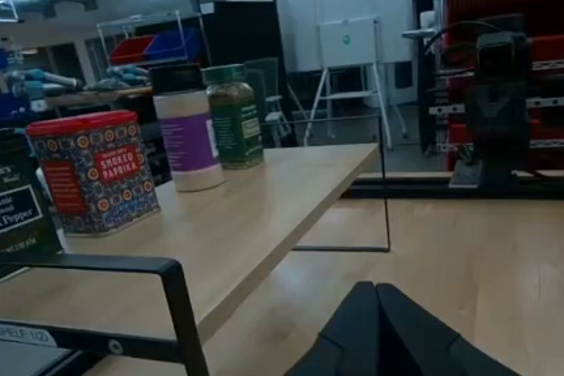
Input: Where is the green-lidded jar @ 229,90 left-right relative to the gripper fingers, and how far?
[A] right by 13.2 cm
[B] left by 13.2 cm
Output: B
Input: Moving forward 90 cm along where it's aimed, does the hand stay short of the green-lidded jar @ 229,90?
[A] No
[B] Yes
Output: A
